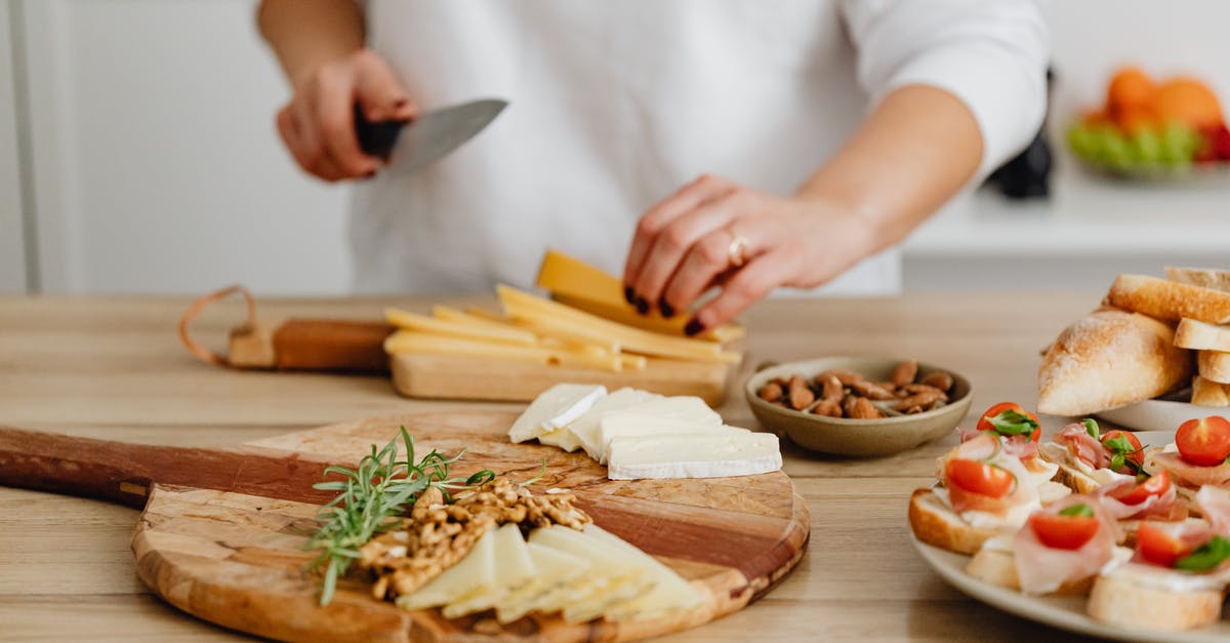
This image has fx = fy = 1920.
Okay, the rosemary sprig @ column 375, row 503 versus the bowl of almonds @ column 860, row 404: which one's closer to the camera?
The closer one is the rosemary sprig.
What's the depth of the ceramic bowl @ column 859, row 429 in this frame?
Around 105.5 centimeters.
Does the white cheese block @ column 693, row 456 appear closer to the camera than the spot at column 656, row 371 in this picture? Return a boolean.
true
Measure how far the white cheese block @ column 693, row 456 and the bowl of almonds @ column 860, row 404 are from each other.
roughly 13.1 centimeters
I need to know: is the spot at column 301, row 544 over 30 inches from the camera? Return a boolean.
true
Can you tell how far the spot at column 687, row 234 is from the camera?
Roughly 122.4 centimeters.
